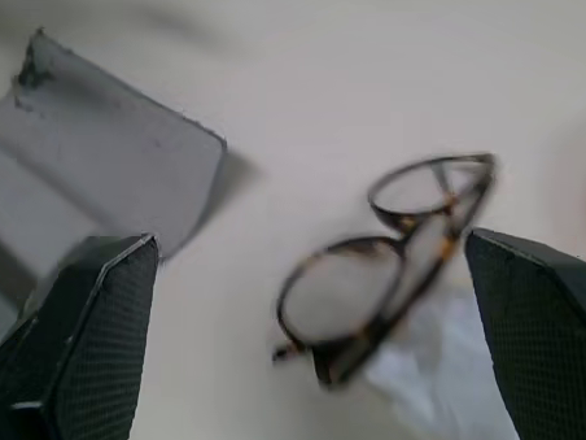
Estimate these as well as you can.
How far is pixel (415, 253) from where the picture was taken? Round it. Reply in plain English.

The camera sees pixel (415, 253) at a depth of 22 centimeters.

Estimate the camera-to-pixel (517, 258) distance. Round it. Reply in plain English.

The distance from the camera to pixel (517, 258) is 9 centimeters.

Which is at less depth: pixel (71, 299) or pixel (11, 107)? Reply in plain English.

Of pixel (71, 299) and pixel (11, 107), the camera is closer to pixel (71, 299).

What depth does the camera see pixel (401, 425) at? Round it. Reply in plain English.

Along the camera's viewing axis, pixel (401, 425) is 17 centimeters out.

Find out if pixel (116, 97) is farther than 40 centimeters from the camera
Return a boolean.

False

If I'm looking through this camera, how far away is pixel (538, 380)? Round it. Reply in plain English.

The distance from the camera to pixel (538, 380) is 8 centimeters.

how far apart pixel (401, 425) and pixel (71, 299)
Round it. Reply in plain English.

As the crow flies, pixel (401, 425) to pixel (71, 299) is 14 centimeters.

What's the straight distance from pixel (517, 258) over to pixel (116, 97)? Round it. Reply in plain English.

In the real scene, pixel (517, 258) and pixel (116, 97) are separated by 22 centimeters, point to point.

